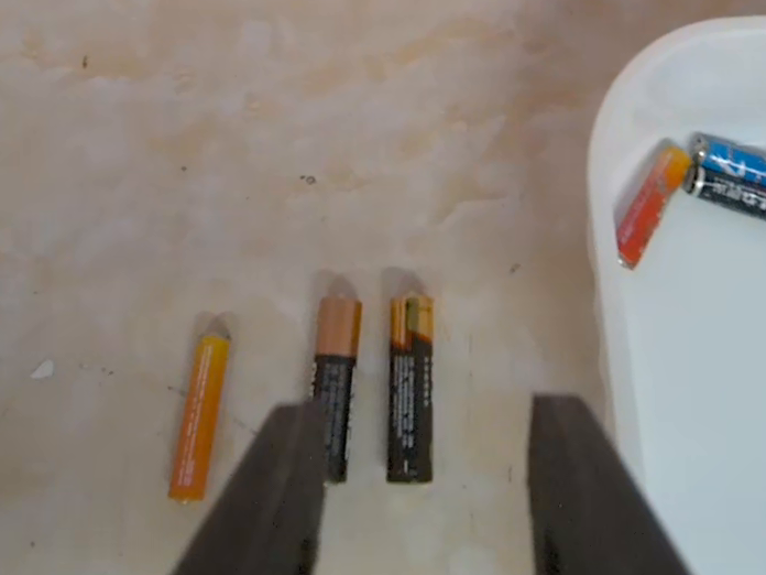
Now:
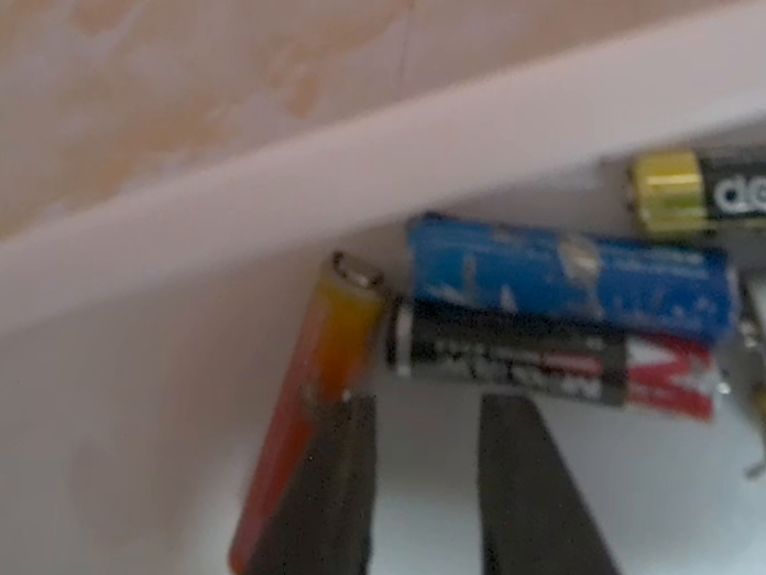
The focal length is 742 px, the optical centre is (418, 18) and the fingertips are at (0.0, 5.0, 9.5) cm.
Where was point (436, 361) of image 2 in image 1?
[709, 191]
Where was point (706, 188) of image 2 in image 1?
out of view
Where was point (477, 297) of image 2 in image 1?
[730, 164]
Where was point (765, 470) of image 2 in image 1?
out of view
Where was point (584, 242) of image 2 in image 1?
out of view
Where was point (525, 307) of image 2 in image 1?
[748, 173]
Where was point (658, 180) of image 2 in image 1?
out of view
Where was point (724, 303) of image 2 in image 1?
out of view
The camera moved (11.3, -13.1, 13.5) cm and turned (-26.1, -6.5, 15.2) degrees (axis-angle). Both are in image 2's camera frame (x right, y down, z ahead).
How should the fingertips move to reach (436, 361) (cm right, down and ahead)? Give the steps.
In image 1: (709, 191)
Lens distortion: small
Without the rotation = (709, 191) rotated by (26.1, 6.5, -15.2) degrees = (811, -252)
Parallax in y = -252 - 361 = -613 px
Pixels from centre = -252 - 18 = -270 px
Depth = (focal length · move down - pixels from centre · move ahead) / parallax = (742 · (-13.1) - (-270) · 13.5) / (-613) = (-9720.2 - (-3645)) / (-613) = -6075.2 / (-613) = 9.9 cm
Right of the camera ≈ 0.2 cm
Down from the camera ≈ 4.3 cm
Offset = (right, down, depth) - fingertips = (0.2, 4.3, 9.9) - (0.0, 5.0, 9.5) = (0.2, -0.7, 0.4) cm
Between the fingers? maybe
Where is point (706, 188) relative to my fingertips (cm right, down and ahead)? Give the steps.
In image 1: out of view, so can't triangulate
Estimated depth ≈ 9.7 cm
Right of the camera = (x - centre x) · depth / focal length = (706 - 418) · 9.7 / 742 = 3.8 cm
Down from the camera = (y - centre y) · depth / focal length = (188 - 18) · 9.7 / 742 = 2.2 cm
Offset = (right, down, depth) - fingertips = (3.8, 2.2, 9.7) - (0.0, 5.0, 9.5) = (3.8, -2.8, 0.2) cm
Between the fingers? no
